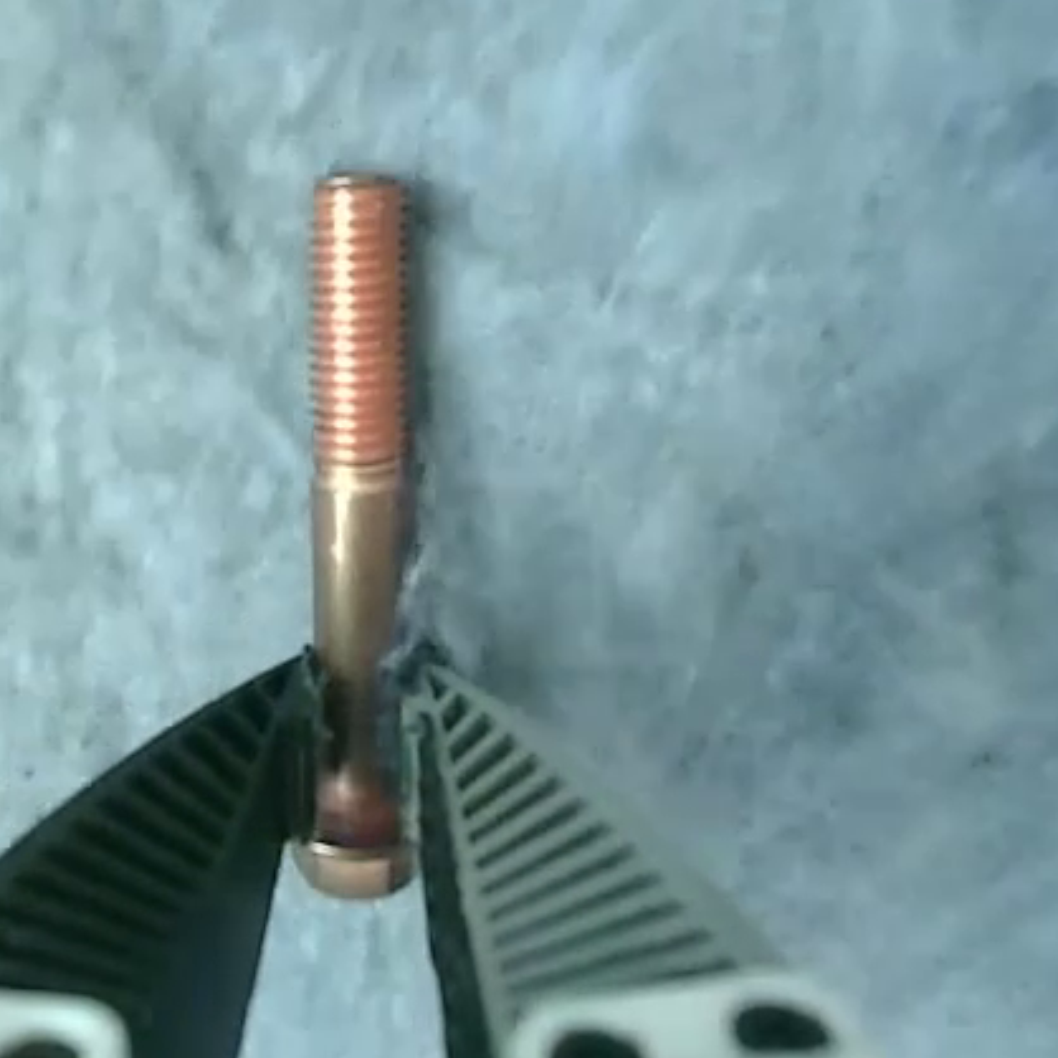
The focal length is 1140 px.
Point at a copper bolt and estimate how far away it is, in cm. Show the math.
Position in the image: (355, 854)
Edge pixels: (354, 175), (354, 894)
Size in pixels = 894 - 175 = 719 px
Physical size ~ 7.5 cm
Depth = focal length * physical size / size in pixels = 1140 * 7.5 / 719 = 11.9 cm
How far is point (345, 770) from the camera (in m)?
0.120
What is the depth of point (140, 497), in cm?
12.3
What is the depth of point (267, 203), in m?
0.110
